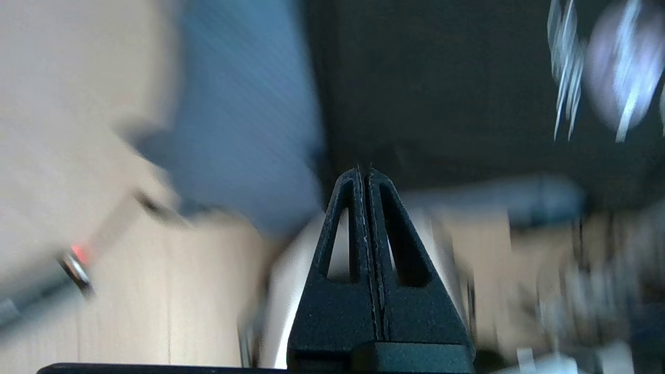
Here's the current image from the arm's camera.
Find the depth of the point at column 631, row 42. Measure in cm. about 44.9 centimeters
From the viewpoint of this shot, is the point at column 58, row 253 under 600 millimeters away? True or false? false
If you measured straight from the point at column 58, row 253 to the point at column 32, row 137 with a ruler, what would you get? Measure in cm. about 27.0 centimeters
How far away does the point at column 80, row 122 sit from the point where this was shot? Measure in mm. about 769 millimeters
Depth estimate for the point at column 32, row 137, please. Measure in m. about 0.750 meters
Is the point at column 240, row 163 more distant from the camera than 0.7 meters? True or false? false
